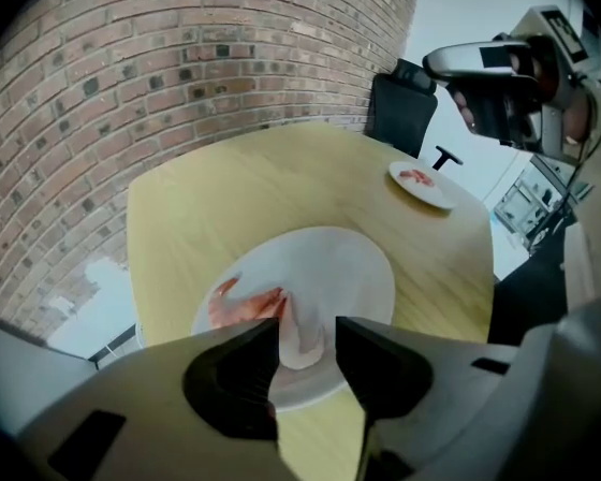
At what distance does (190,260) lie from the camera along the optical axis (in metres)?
0.149

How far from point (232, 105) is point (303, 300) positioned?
0.645m

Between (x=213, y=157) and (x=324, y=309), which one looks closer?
(x=324, y=309)

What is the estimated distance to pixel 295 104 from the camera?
1.905 feet

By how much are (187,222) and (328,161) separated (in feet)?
0.860

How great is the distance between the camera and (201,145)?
46.3 centimetres

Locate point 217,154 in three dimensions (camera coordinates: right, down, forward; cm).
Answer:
(-18.1, -18.5, 30.1)

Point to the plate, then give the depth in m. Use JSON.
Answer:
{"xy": [358, 274], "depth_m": 0.141}

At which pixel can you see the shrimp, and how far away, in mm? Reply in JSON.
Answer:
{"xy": [244, 306], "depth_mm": 122}

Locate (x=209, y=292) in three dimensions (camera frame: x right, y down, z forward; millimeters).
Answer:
(-81, 47, 131)

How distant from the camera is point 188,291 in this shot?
13.0cm

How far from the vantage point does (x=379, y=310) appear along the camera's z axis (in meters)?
0.127

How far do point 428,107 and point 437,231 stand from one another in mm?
1296

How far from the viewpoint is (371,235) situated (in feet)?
0.588

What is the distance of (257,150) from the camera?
0.310m

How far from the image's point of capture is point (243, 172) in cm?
25.4

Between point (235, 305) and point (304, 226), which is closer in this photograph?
point (235, 305)

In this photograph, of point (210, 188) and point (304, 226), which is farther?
point (210, 188)

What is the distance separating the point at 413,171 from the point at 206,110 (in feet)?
2.041
